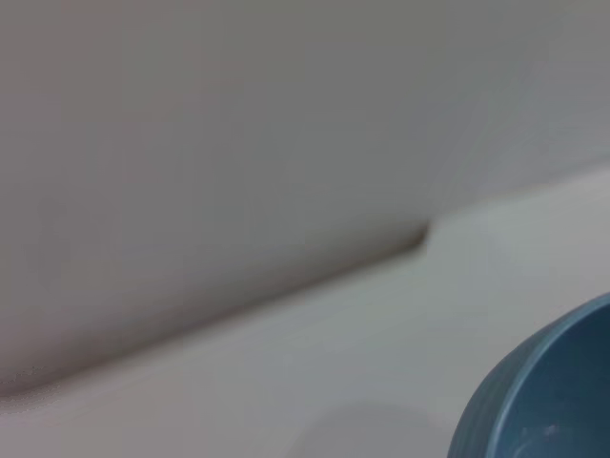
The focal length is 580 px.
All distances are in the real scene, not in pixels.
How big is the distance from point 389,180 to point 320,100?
112 millimetres

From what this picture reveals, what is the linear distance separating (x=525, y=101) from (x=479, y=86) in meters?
0.064

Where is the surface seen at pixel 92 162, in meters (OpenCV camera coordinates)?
(-0.103, -0.035, 0.294)

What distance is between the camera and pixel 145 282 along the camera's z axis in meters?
0.361

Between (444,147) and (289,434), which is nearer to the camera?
(289,434)

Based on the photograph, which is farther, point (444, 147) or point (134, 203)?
point (444, 147)

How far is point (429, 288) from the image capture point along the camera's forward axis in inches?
16.61

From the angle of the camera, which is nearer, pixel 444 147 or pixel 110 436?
pixel 110 436

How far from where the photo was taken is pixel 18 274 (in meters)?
0.309

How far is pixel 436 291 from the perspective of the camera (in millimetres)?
421

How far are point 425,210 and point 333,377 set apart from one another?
0.191 m

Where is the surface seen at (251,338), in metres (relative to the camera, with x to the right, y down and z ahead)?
(-0.029, 0.066, 0.358)

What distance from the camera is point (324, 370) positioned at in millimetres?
351

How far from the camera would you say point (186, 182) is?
332mm

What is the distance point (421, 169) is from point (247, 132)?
0.565 ft

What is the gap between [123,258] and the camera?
0.341 meters

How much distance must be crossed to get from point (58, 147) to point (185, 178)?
0.072 meters

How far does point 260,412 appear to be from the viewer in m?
0.323

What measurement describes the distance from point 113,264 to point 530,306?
29.4cm

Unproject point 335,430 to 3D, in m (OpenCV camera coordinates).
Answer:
(0.021, 0.111, 0.324)

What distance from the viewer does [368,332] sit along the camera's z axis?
1.248 feet
